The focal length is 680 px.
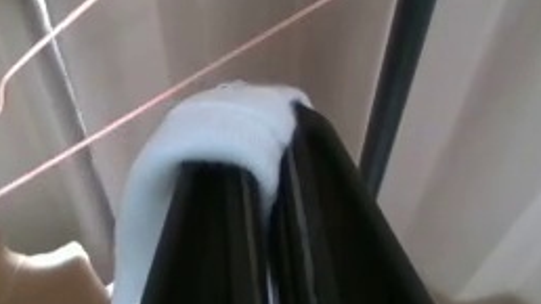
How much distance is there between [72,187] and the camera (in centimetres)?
114.8

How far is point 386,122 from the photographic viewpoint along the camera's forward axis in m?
0.432

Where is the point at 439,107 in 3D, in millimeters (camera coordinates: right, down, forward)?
(215, -57, 906)

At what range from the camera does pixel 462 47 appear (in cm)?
81.1

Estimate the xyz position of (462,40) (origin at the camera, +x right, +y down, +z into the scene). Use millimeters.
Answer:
(215, -126, 798)

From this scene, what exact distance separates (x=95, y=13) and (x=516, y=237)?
685mm

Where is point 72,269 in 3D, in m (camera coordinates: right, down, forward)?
(-0.434, 0.256, 1.466)

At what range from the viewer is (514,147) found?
0.894 metres

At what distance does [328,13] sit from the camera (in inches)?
30.43

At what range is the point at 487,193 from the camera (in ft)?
3.238

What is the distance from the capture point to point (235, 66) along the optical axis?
33.23 inches

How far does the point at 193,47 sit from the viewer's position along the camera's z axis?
0.820 meters

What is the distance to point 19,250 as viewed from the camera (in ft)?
4.694
